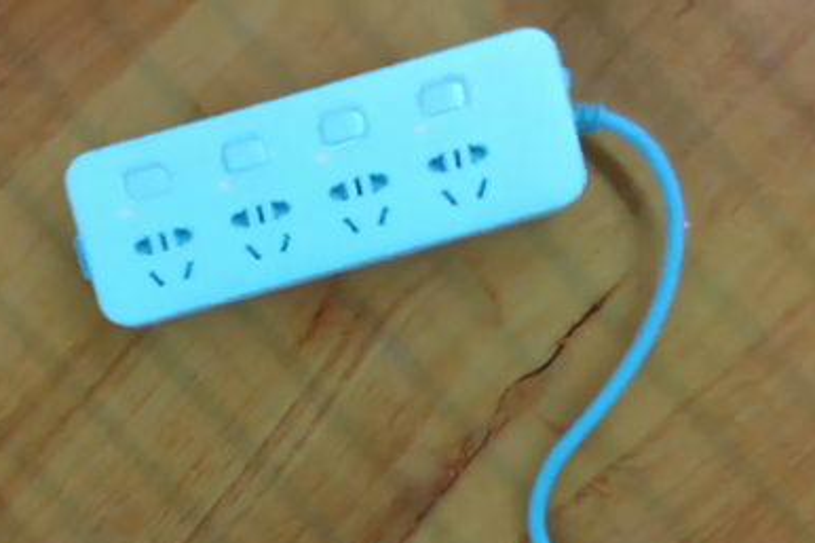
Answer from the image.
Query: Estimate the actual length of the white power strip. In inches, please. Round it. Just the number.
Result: 8
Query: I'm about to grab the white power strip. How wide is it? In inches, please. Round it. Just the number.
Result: 3
